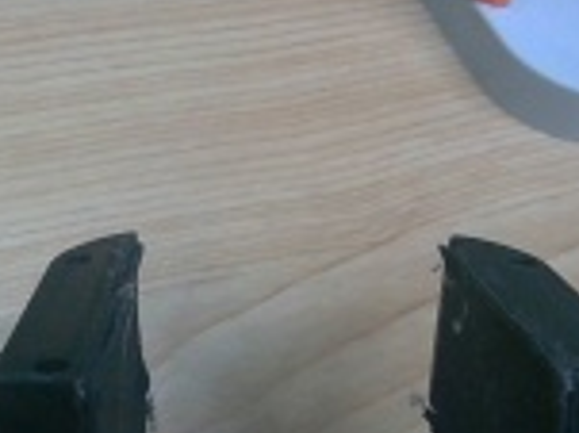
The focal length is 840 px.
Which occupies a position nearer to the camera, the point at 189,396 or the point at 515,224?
the point at 189,396

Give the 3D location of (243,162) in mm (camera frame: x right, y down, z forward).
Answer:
(-9, -10, 155)

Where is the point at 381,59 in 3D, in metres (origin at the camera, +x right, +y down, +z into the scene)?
(0.018, -0.032, 0.177)

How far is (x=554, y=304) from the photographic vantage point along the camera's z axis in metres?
0.087

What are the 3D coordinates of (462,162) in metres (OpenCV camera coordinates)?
(0.032, -0.010, 0.163)

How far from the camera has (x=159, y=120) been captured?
158mm

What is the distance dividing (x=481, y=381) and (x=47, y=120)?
9.8cm

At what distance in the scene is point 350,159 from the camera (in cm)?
15.9

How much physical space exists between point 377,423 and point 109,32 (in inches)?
3.76

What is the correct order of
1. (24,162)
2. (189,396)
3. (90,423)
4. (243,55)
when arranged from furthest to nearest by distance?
(243,55) > (24,162) > (189,396) > (90,423)

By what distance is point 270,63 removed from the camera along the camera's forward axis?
0.563ft

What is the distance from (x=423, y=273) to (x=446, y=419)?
50 mm

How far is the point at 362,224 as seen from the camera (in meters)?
0.151

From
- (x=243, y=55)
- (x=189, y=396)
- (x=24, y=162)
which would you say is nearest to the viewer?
(x=189, y=396)

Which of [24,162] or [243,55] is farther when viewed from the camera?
[243,55]

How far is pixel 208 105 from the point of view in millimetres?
162

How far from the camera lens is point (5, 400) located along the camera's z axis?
70 millimetres

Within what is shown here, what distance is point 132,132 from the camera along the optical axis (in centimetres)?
15.5

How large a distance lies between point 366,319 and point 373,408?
16mm

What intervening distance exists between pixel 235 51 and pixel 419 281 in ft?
0.203

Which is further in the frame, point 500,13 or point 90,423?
point 500,13

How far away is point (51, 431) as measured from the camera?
7.1 cm
